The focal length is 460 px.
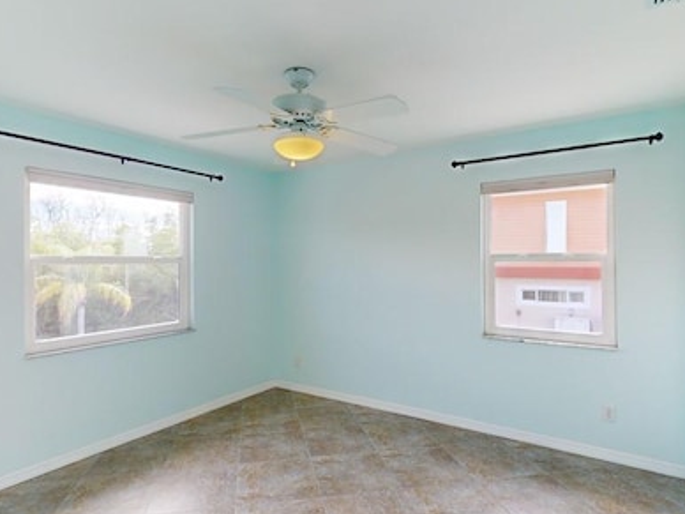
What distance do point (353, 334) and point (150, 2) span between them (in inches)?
137

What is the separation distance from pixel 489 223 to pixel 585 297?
0.91 m

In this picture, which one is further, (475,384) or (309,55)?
(475,384)

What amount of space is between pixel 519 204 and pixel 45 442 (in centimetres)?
394

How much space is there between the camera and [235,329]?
4.64 m

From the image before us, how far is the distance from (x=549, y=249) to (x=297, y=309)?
2599 millimetres

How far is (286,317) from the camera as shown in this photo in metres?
5.08

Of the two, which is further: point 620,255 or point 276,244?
point 276,244

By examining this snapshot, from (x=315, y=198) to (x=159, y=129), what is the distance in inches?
71.7

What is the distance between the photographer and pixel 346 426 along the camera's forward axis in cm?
397

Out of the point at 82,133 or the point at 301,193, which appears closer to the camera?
the point at 82,133

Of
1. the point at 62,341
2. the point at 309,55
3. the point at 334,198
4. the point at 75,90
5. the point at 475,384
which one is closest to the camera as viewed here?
the point at 309,55

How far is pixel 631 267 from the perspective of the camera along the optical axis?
3.27m

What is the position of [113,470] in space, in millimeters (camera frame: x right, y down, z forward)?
(-1584, 1472, 3091)

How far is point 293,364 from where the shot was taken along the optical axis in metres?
5.02

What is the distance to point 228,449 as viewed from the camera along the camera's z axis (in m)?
3.46

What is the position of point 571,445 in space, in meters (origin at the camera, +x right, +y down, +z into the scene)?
(1.70, 1.41, 3.47)

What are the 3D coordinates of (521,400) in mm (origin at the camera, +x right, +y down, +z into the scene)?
(1419, 1138, 3693)

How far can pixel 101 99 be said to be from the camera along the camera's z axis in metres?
2.76

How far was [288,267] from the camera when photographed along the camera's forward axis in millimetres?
5028

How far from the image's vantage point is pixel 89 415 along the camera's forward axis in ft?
11.0

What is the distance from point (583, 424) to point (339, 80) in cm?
299

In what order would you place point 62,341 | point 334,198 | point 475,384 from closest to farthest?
1. point 62,341
2. point 475,384
3. point 334,198
